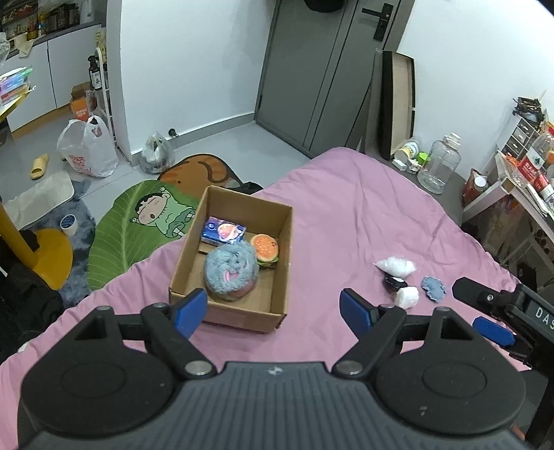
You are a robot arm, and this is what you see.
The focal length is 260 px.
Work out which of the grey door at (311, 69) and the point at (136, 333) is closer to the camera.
The point at (136, 333).
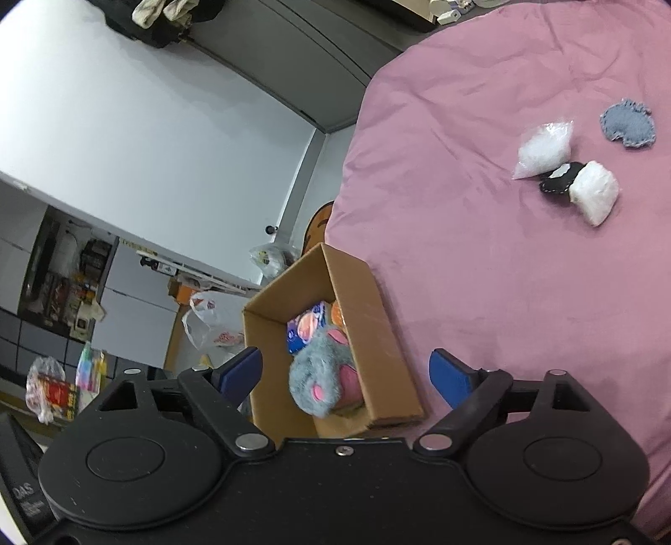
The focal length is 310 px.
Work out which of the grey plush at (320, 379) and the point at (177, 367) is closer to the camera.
The grey plush at (320, 379).
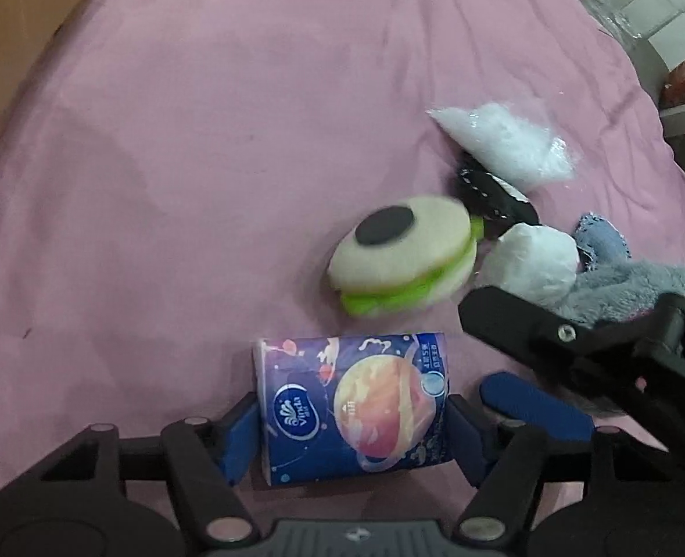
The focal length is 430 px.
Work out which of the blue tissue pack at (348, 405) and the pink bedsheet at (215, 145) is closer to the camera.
The blue tissue pack.
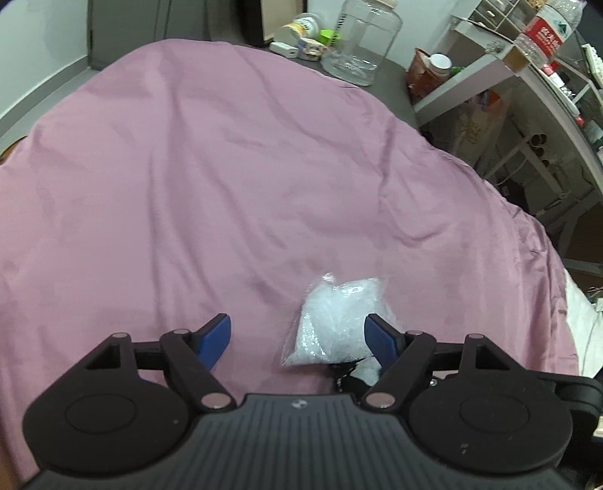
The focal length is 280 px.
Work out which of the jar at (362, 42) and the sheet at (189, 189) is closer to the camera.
The sheet.
